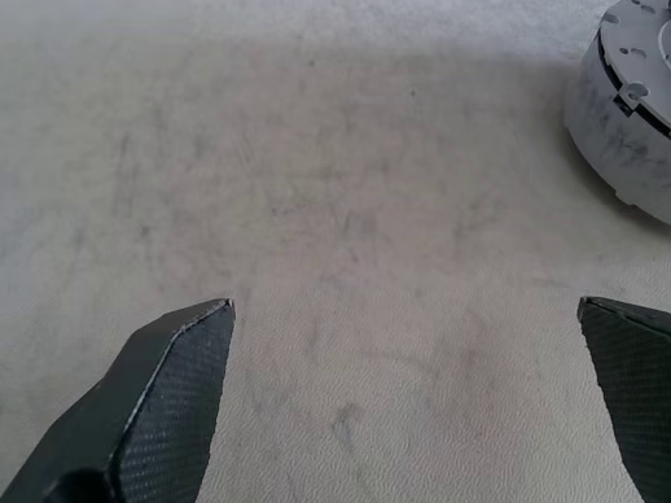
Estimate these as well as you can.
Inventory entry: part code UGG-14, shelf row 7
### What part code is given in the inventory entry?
UGG-14

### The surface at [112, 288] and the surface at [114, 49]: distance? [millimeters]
91

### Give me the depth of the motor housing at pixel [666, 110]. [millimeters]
135

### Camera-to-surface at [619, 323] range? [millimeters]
84

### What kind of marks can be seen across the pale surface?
Dark smudges and scuffs

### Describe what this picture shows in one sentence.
Two dark, ridged gripper fingers are open above a scuffed, pale surface, with a round grey-white part with holes in its top at the upper right.

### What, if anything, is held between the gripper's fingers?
The gripper isn't holding anything.

